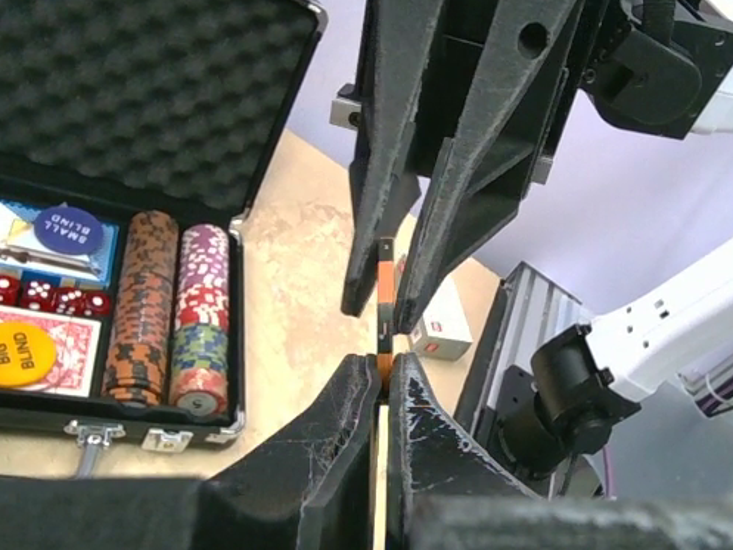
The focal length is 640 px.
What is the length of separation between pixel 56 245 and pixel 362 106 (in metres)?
0.354

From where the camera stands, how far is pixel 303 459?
0.280 feet

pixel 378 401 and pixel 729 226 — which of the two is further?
pixel 729 226

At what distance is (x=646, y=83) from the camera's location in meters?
0.265

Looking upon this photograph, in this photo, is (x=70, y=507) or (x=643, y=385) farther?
(x=643, y=385)

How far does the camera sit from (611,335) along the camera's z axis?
498 mm

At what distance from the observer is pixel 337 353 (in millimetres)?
594

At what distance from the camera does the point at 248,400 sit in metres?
0.519

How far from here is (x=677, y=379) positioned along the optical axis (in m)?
0.826

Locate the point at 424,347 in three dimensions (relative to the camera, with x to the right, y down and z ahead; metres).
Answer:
(0.058, 0.071, 0.628)

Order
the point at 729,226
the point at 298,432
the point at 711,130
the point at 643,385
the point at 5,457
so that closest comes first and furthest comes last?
1. the point at 298,432
2. the point at 711,130
3. the point at 5,457
4. the point at 643,385
5. the point at 729,226

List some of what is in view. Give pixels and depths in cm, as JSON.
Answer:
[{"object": "open briefcase", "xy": [65, 34], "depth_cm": 47.2}]

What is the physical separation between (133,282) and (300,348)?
15.7 cm

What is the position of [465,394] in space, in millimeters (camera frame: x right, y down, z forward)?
(99, 118, 626)

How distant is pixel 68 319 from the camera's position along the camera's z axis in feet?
1.524

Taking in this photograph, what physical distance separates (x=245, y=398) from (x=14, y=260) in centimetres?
19.3

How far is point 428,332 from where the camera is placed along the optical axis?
0.615 meters

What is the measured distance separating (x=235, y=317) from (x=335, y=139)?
1.170 ft
